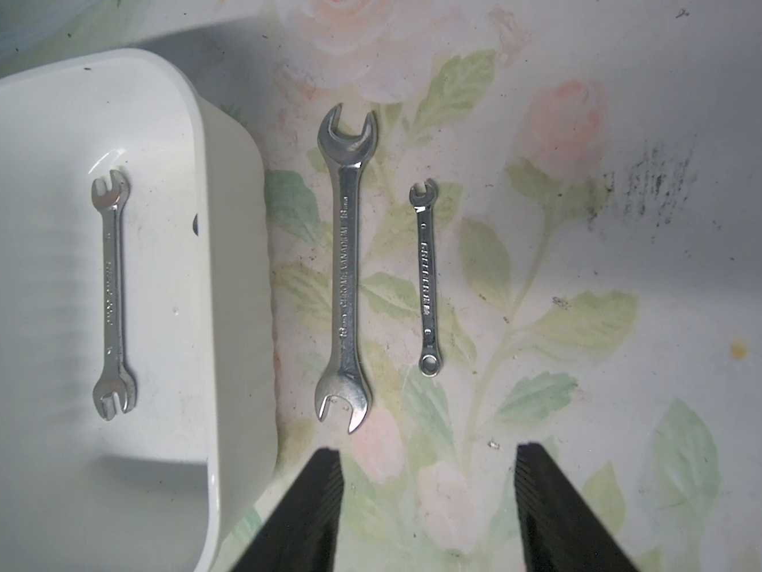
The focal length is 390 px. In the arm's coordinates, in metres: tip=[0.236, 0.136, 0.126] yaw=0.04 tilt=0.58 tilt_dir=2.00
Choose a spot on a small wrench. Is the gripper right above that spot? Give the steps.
Small wrench: at (113, 389)
Going straight down, the gripper lands at: (468, 353)
Offset right in the image ≈ -0.232 m
Offset up in the image ≈ -0.034 m
Image right, in the arm's axes = (cos(yaw), sin(yaw)) = (cos(0.04), sin(0.04)) = (0.999, 0.040)
Image up, in the arm's axes = (-sin(yaw), cos(yaw)) = (-0.040, 0.999)
Move = offset right × image right + offset up × image up = -0.232 × (0.999, 0.040) + (-0.034) × (-0.040, 0.999) = (-0.230, -0.043) m
New position = tip + move = (0.236, 0.136) + (-0.230, -0.043) = (0.006, 0.093) m
Length of the move = √((-0.230)² + (-0.043)²) = 0.234 m
Lined up (within 0.02 m)? 0.234 ≥ 0.02, so no
